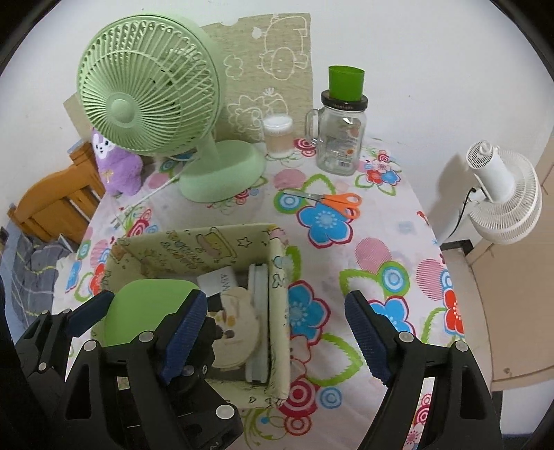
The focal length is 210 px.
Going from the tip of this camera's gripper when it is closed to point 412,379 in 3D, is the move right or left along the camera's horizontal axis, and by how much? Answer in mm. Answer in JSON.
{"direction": "right", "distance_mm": 45}

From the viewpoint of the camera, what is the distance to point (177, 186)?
0.390m

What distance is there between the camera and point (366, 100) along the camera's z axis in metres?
0.245

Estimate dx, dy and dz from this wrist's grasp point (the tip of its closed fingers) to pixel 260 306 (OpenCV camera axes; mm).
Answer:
(-15, 30, 68)

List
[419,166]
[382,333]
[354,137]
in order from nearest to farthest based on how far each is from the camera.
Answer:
[382,333], [354,137], [419,166]

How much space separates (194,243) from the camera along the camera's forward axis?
0.675 feet

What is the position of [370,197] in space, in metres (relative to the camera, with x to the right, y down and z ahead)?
(0.156, -0.065, 0.323)

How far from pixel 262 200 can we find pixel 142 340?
29.3 centimetres

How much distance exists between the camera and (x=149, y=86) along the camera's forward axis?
14.1cm

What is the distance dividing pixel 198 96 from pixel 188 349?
22.0 cm

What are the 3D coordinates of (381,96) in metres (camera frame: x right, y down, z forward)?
(0.230, -0.306, 0.347)

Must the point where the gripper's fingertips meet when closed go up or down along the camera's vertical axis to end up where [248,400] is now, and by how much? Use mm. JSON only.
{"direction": "down", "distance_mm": 74}

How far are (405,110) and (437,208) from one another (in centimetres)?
48.0

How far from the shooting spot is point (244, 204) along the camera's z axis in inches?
13.38

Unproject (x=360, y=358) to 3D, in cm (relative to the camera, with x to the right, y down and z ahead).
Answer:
(9.6, 13.6, 19.9)

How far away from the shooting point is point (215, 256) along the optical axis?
8.70 inches

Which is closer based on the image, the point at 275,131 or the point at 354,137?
the point at 354,137

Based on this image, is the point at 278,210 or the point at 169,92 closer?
the point at 169,92

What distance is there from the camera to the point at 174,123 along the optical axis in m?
0.190

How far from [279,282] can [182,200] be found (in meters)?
0.287

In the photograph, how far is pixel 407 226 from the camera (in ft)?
0.938

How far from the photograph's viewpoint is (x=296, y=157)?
0.396 meters

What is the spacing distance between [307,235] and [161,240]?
7.42 inches

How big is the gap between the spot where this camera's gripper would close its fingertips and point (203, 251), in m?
0.117

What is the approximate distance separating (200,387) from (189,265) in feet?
0.598

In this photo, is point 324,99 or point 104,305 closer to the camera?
point 104,305

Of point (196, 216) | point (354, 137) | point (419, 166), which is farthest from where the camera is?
point (419, 166)
